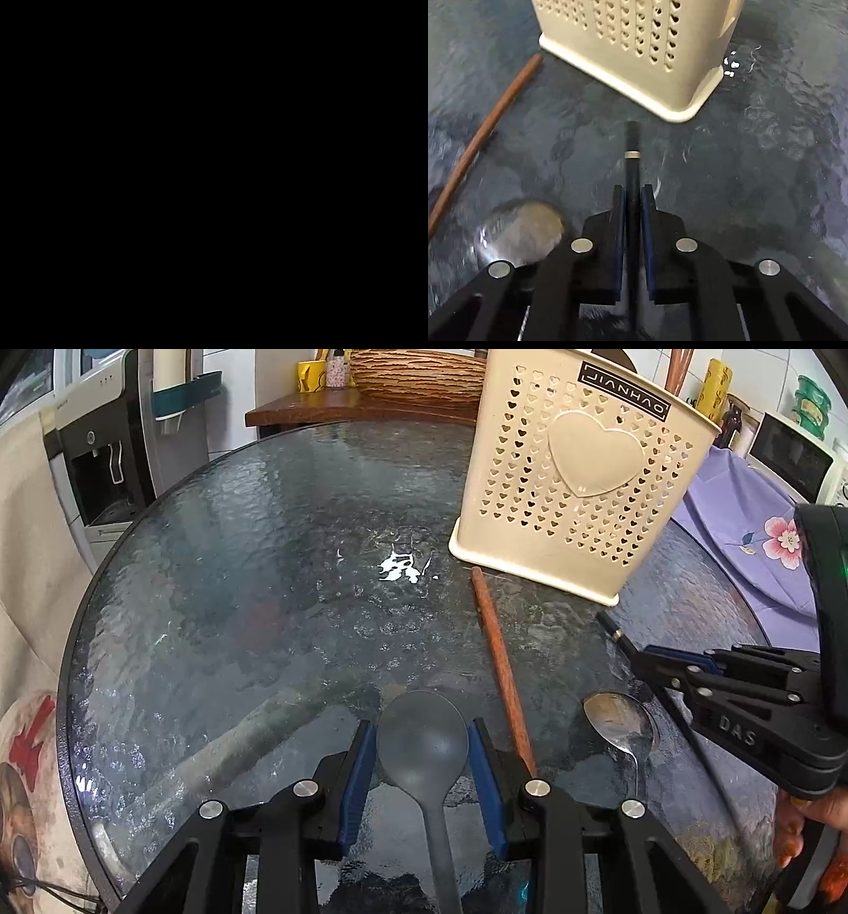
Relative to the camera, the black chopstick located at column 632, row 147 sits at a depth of 6.0 in.
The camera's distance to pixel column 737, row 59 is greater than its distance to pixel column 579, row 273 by 4.4 in.
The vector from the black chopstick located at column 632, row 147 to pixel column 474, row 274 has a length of 4.6 in.
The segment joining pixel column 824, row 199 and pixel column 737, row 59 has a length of 4.8 in.
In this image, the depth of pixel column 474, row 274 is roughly 4.7 in.
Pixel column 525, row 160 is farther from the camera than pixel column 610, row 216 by 1.9 in.
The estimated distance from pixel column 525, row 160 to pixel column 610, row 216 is 3.0 in.
